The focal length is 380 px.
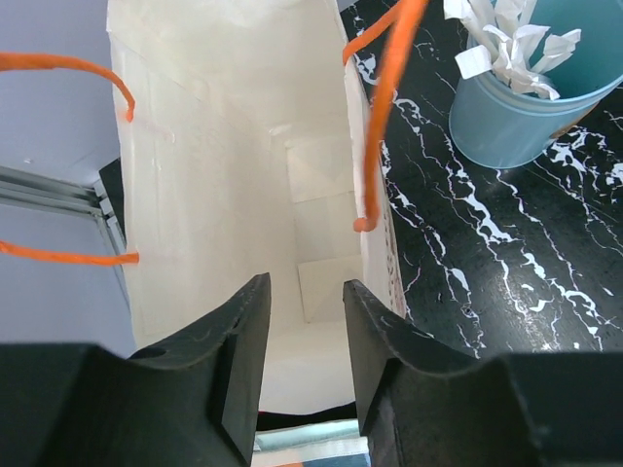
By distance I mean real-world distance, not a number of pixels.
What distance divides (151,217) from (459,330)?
31.8 centimetres

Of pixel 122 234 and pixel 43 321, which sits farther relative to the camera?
pixel 122 234

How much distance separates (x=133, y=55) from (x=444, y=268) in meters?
0.331

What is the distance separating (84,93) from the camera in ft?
1.268

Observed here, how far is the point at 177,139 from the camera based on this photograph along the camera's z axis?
232mm

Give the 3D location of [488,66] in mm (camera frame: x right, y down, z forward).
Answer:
(95, -92, 203)

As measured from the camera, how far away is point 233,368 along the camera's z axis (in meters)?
0.080

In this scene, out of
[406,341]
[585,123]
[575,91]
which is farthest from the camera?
[585,123]

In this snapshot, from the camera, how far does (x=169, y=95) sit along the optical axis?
0.225m

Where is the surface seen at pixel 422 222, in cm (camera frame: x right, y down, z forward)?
(11.8, -1.6, 40.7)

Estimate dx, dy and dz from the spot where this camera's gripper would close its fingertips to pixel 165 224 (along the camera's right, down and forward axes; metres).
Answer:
(-0.082, -0.027, 0.067)

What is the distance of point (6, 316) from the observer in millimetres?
372

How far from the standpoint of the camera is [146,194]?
203mm

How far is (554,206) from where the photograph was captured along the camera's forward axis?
1.235 ft

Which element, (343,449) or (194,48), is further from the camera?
(343,449)

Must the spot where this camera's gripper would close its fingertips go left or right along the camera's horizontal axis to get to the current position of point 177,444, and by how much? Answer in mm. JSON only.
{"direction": "left", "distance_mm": 19}

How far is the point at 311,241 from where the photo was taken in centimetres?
41.6

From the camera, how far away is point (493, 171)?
39.4 centimetres

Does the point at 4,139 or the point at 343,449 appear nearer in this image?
the point at 343,449

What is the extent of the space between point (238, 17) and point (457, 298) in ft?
1.053

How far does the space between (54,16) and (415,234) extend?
378mm

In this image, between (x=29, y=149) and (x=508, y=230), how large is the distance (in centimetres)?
52.7

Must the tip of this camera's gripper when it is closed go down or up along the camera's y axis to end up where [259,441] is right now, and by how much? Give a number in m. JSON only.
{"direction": "down", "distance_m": 0.175}

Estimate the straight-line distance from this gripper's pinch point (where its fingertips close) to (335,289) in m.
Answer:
0.262

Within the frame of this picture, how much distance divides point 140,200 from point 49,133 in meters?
0.310

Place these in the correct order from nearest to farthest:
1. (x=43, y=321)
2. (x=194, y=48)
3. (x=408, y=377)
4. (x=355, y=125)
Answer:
(x=408, y=377) < (x=355, y=125) < (x=194, y=48) < (x=43, y=321)

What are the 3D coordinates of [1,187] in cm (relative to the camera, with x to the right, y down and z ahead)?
(-34.7, -5.5, 41.8)
